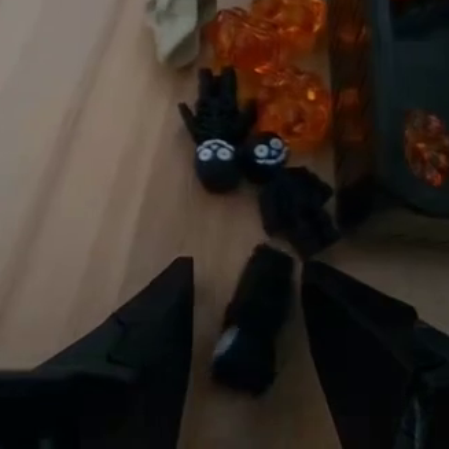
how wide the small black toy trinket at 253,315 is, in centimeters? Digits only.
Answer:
1.3
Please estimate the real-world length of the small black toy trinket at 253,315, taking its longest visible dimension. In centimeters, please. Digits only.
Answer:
3.4
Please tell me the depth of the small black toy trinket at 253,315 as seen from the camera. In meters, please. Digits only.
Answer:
0.101
